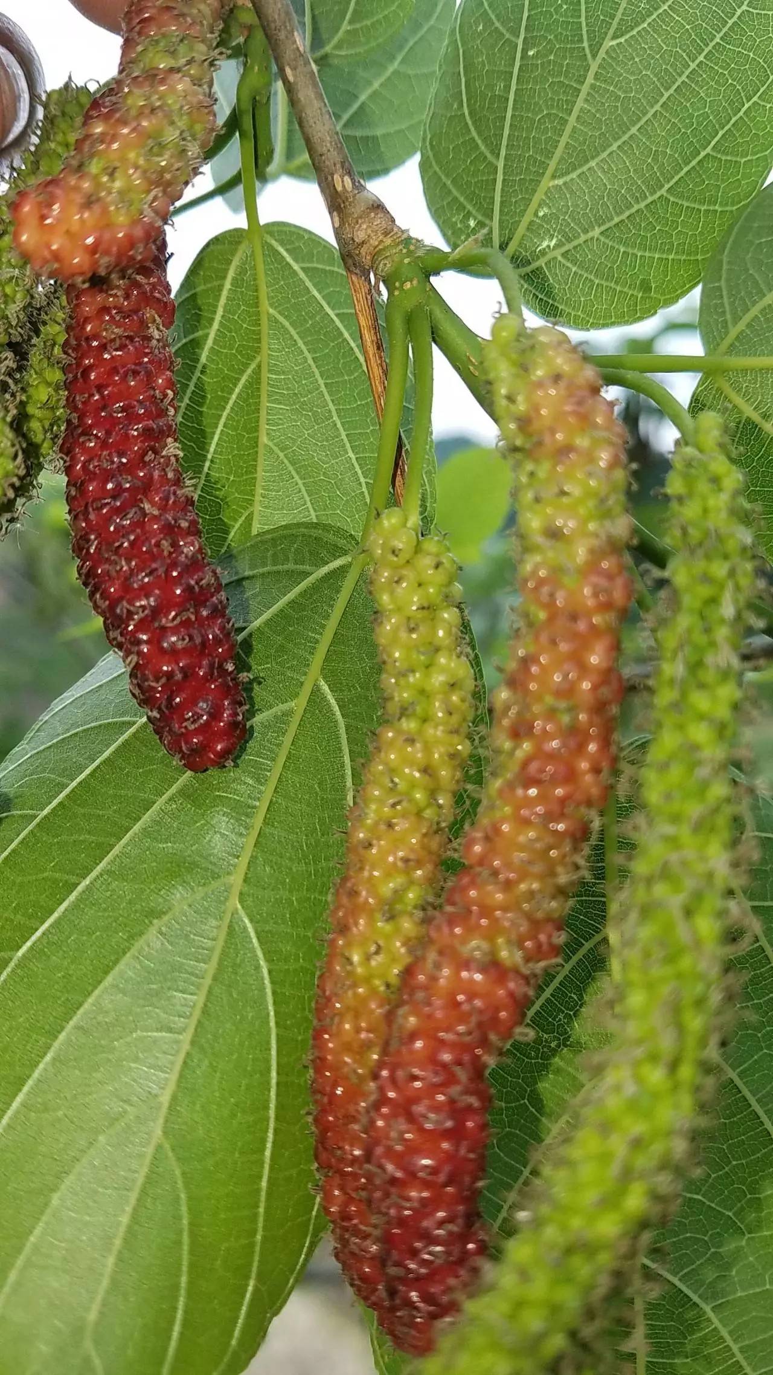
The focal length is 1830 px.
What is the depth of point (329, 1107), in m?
0.17
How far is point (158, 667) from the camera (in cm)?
17.6
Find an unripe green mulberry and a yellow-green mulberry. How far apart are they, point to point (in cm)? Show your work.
Unripe green mulberry: at (508, 827), depth ≈ 15.9 cm
Yellow-green mulberry: at (390, 868), depth ≈ 17.0 cm
Gap across the image ≈ 1.1 cm
Depth gap = 17.0 − 15.9 = 1.1 cm
Total distance = √(gap across the image² + depth gap²) = √(1.1² + 1.1²) = 1.6 cm
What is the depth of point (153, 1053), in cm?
19.0
